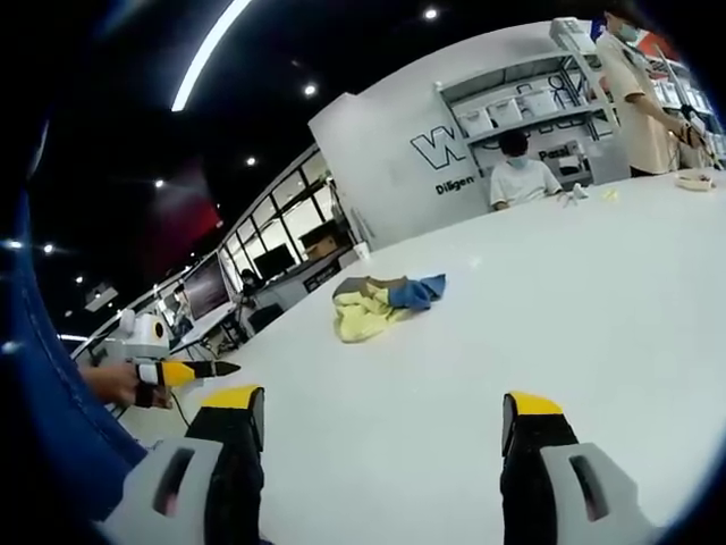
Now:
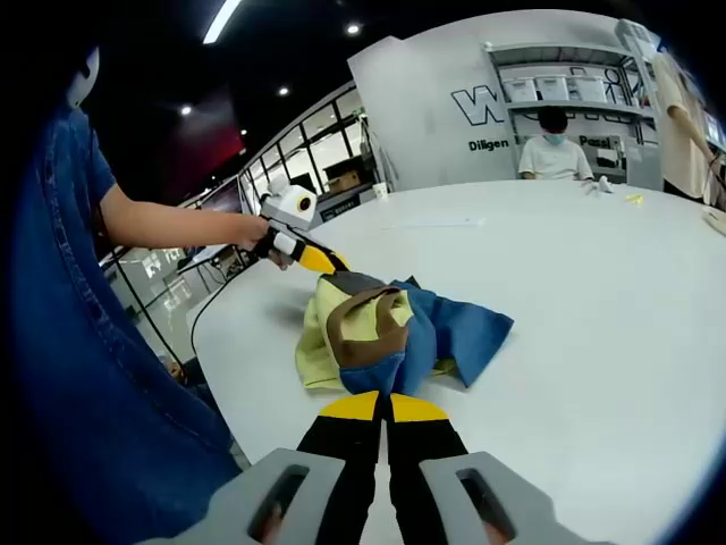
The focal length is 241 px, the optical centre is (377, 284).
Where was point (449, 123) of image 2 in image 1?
[414, 171]
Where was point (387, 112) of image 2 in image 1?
[352, 172]
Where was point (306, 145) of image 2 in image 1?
[279, 216]
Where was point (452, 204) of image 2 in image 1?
[438, 252]
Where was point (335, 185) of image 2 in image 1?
[313, 253]
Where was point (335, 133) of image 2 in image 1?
[305, 200]
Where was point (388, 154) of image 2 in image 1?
[360, 214]
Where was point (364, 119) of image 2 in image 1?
[332, 182]
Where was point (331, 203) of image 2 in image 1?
[312, 272]
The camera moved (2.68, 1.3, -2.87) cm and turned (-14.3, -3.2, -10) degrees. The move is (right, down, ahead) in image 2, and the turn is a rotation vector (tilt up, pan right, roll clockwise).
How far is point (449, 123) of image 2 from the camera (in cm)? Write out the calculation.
Match in image 1: (414, 171)
Lens distortion: too large to triangulate
Depth by eye ≈ 222.8 cm
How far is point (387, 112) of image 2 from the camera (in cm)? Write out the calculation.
Match in image 1: (352, 172)
Lens distortion: too large to triangulate
Depth by eye ≈ 242.7 cm
